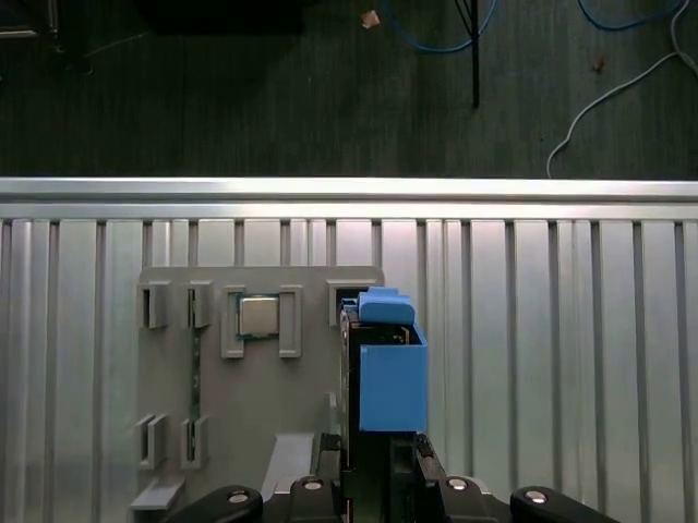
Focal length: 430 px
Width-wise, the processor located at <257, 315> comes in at 3.2 cm.
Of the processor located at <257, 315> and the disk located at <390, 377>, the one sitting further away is the processor.
